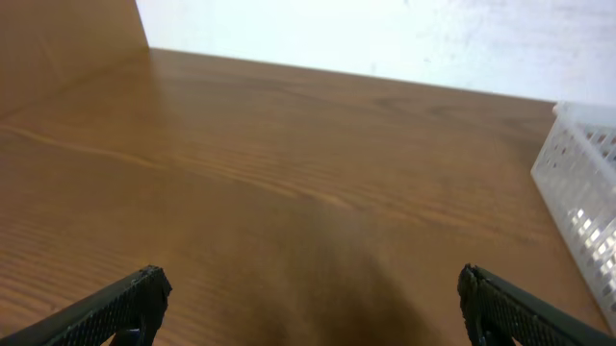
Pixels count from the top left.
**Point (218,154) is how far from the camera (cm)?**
roughly 40 cm

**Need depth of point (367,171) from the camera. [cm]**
roughly 38 cm

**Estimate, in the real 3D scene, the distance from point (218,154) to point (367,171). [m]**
roughly 0.19 m

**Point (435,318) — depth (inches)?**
roughly 10 in

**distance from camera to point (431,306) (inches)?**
roughly 10 in

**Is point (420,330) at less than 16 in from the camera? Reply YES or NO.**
YES

